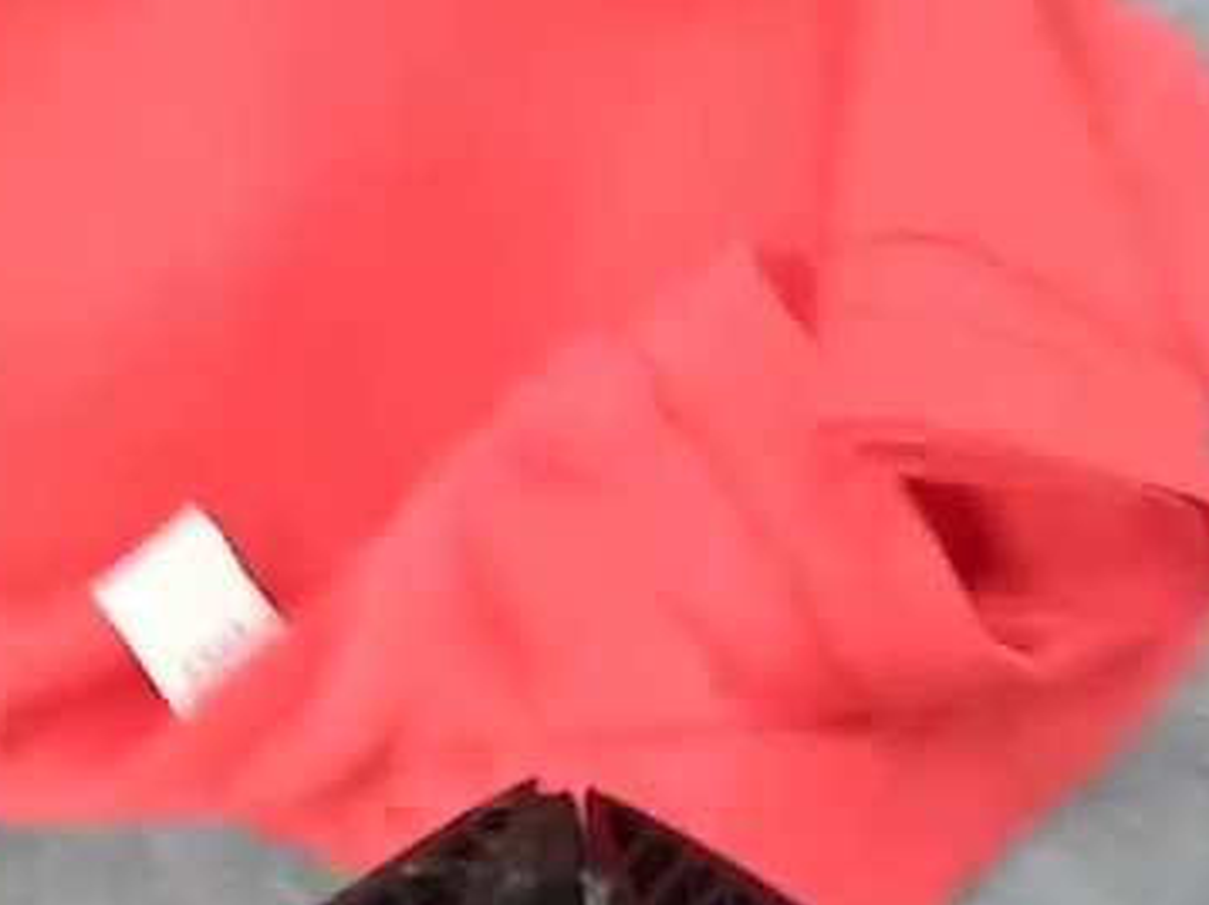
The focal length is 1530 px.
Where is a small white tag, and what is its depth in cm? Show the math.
Location: (180, 596)
Opposite edges: (140, 545), (234, 669)
Apparent size = sqrt((234 - 140)**2 + (669 - 545)**2) = 156 px
Physical size ~ 1.8 cm
Depth = focal length * physical size / apparent size = 1530 * 1.8 / 156 = 17.7 cm
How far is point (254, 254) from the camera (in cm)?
17.5
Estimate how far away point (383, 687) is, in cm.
18.7
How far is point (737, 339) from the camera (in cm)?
18.7
